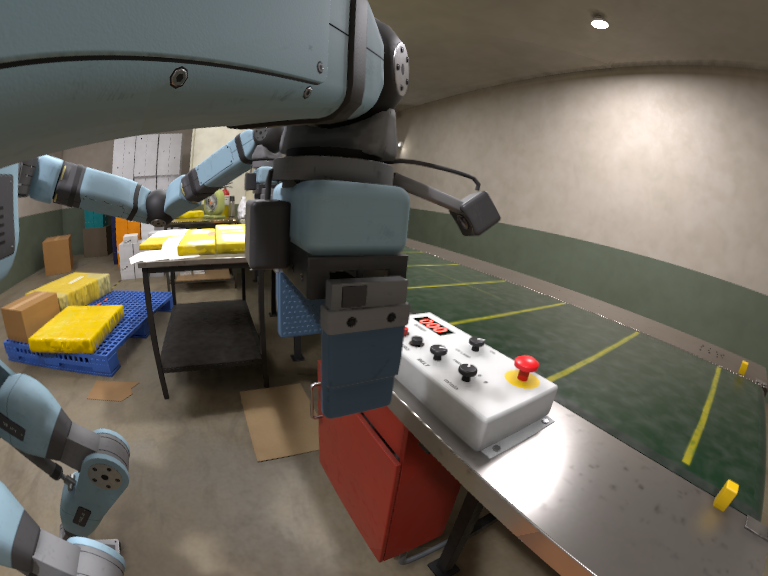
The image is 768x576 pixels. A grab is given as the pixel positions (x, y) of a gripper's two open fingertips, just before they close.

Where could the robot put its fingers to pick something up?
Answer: [[708, 492], [734, 505]]

